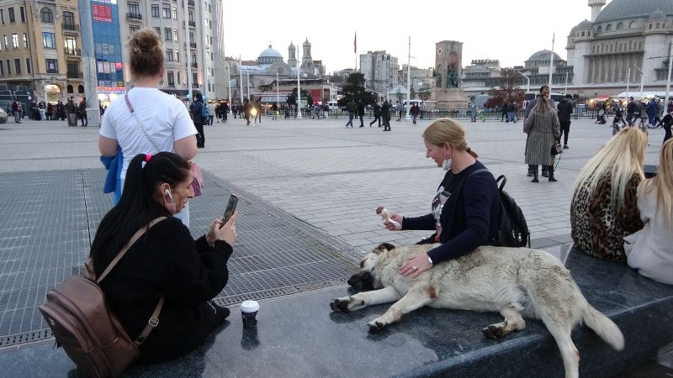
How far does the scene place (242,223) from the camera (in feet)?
21.1

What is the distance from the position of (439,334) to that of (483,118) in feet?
125

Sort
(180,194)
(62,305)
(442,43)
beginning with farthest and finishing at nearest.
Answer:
1. (442,43)
2. (180,194)
3. (62,305)

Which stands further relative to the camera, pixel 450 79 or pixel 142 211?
pixel 450 79

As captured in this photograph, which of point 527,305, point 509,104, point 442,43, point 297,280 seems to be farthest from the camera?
point 442,43

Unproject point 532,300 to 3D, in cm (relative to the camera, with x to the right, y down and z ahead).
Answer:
(115, 65, 285)

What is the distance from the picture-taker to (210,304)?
3066 millimetres

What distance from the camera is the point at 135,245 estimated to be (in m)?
2.16

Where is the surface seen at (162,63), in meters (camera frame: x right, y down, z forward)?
(-1.20, -0.87, 3.36)

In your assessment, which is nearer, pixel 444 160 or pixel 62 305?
pixel 62 305

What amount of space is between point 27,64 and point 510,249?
78.3 meters

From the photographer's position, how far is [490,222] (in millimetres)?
3285

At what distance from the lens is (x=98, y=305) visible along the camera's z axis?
6.75 feet

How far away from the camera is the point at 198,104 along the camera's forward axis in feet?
53.6

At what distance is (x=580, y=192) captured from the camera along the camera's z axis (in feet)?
13.4

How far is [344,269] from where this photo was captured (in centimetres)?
465

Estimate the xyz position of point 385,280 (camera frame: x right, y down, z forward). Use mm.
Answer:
(335, 628, 3303)

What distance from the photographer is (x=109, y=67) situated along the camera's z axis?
1806 inches

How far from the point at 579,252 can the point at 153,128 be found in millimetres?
3736

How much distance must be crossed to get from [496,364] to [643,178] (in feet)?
6.76

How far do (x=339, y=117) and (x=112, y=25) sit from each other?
72.6ft

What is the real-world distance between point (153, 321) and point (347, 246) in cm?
329

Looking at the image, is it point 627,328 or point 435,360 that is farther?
point 627,328
